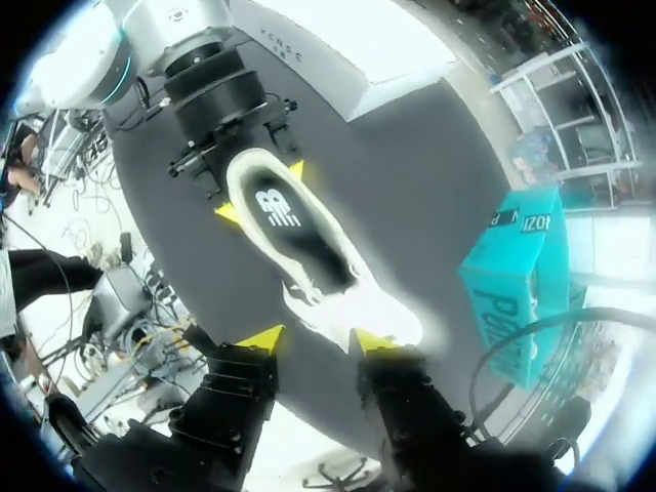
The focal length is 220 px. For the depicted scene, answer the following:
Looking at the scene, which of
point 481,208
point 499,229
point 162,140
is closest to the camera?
point 162,140

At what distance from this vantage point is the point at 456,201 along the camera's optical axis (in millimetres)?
343

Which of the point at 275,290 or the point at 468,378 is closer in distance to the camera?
the point at 275,290

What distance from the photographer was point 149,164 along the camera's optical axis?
0.791 ft

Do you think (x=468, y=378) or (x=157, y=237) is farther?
(x=468, y=378)

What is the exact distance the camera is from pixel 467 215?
0.350 metres

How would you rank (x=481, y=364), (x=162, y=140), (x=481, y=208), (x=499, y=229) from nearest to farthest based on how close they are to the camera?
(x=162, y=140)
(x=499, y=229)
(x=481, y=208)
(x=481, y=364)

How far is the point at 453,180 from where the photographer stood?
0.340m

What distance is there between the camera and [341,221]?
0.302 meters

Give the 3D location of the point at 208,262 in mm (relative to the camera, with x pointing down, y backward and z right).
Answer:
(21, -268, -154)

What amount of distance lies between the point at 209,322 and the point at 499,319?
1.633ft

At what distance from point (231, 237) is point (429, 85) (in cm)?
49.8

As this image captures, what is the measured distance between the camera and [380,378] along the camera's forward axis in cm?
8.0

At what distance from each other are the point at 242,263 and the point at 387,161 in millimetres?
266

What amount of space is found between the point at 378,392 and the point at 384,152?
12.87 inches

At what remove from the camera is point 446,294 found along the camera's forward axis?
0.345m

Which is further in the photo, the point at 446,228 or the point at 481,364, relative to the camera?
the point at 481,364

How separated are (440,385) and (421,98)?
0.616 m

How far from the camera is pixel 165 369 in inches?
26.46

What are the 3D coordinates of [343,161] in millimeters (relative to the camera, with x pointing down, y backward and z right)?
(-126, -298, 33)

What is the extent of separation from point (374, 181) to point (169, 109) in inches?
14.47

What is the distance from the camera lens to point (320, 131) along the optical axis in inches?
11.42

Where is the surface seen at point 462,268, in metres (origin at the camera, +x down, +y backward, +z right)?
(0.038, -0.334, 0.258)
